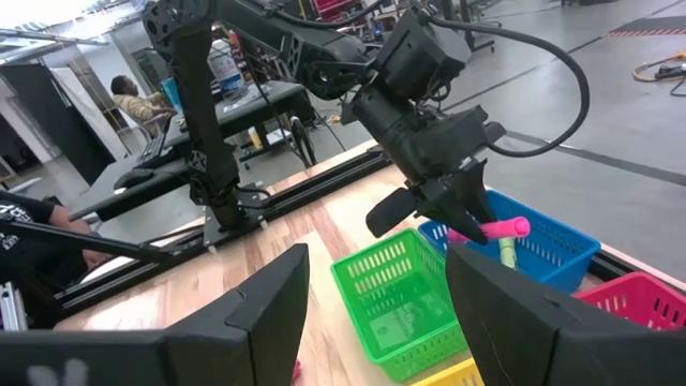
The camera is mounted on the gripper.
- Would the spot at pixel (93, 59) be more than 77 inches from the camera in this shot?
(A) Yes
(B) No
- (A) Yes
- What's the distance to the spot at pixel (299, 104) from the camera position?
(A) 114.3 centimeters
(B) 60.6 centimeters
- (A) 114.3 centimeters
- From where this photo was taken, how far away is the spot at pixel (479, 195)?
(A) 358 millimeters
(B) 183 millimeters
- (A) 358 millimeters
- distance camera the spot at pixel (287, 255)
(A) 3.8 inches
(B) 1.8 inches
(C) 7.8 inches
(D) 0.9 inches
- (A) 3.8 inches
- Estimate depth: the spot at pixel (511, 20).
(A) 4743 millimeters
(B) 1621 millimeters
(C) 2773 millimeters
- (A) 4743 millimeters
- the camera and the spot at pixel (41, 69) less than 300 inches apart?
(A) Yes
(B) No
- (A) Yes
